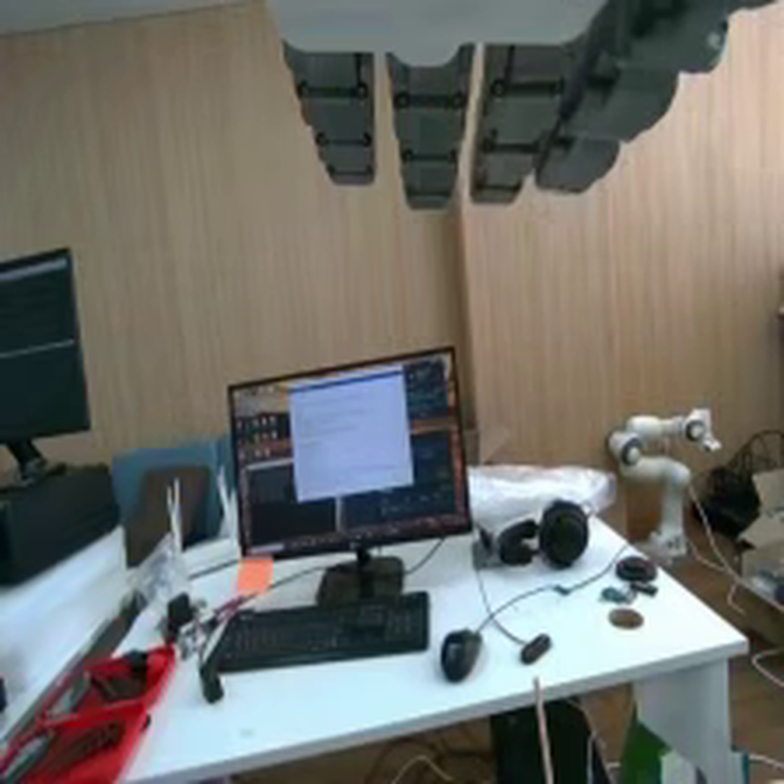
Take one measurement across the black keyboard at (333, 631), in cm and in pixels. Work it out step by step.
Actual span ≈ 42.9 cm
Opposite edges: (217, 644), (429, 621)
Span in pixels = √((429 − 217)² + (644 − 621)²) = 213 px
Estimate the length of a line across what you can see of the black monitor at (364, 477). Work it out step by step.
Actual span ≈ 51.0 cm
Opposite edges: (239, 490), (462, 467)
Span in pixels = √((462 − 239)² + (490 − 467)²) = 224 px
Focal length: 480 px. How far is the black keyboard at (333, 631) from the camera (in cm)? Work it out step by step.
Depth = focal length × actual span ÷ span in pixels = 480 × 42.9 ÷ 213 = 96.7 cm
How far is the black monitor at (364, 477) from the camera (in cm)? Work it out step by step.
Depth = focal length × actual span ÷ span in pixels = 480 × 51.0 ÷ 224 = 109.3 cm
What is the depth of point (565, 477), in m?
1.199
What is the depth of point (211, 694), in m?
0.829
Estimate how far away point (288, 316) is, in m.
2.604
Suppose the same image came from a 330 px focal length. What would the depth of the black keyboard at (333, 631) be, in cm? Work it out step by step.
Depth = focal length × actual span ÷ span in pixels = 330 × 42.9 ÷ 213 = 66.5 cm
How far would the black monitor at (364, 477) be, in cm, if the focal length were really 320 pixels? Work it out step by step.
Depth = focal length × actual span ÷ span in pixels = 320 × 51.0 ÷ 224 = 72.9 cm
